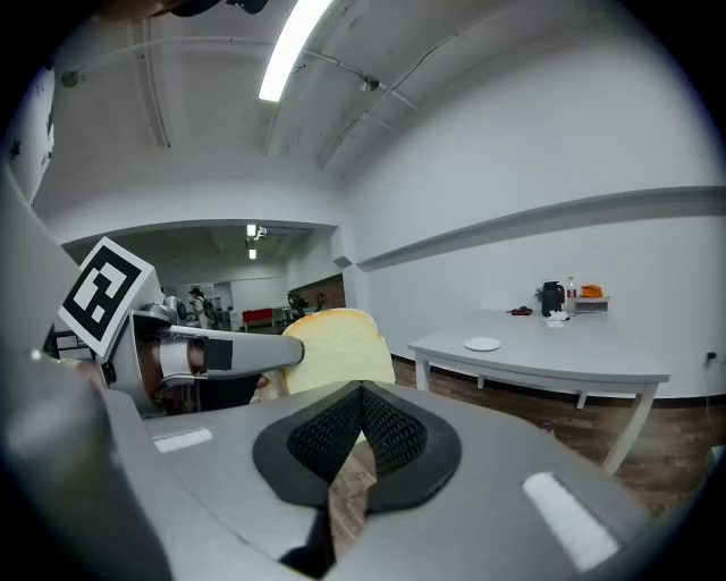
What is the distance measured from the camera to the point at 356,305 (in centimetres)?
243.7

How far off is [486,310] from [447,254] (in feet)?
1.972

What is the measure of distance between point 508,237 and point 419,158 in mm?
1125

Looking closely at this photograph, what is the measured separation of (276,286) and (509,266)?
629.1 centimetres

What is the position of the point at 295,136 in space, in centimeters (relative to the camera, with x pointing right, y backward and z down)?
(-90.5, -173.1, -202.7)

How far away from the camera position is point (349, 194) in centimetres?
239.0

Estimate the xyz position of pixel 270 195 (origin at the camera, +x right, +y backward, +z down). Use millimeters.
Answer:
(-1201, -1886, -1210)

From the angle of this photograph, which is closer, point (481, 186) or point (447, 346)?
point (447, 346)

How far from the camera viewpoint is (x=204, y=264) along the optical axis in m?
4.411

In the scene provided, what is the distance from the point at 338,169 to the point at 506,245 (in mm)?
2493

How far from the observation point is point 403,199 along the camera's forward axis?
1.649 m

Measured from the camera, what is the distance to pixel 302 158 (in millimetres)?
2090

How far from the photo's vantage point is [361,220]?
2.237m

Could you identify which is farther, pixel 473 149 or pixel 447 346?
pixel 473 149

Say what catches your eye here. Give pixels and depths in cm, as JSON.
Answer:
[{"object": "slice", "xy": [335, 350], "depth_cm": 16.6}]

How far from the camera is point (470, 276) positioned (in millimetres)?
1335

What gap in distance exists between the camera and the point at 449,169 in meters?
1.207

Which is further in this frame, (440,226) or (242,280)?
(242,280)
